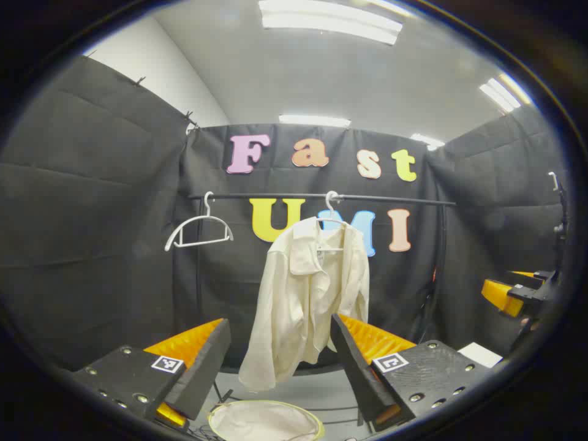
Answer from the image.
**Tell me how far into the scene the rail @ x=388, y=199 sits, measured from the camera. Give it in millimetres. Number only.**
607

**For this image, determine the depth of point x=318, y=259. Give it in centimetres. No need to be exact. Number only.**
60

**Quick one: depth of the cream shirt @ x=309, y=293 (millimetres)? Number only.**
532

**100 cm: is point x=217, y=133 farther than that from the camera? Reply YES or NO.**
YES

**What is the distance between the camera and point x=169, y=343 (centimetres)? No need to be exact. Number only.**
8

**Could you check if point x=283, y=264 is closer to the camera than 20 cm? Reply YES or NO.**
NO

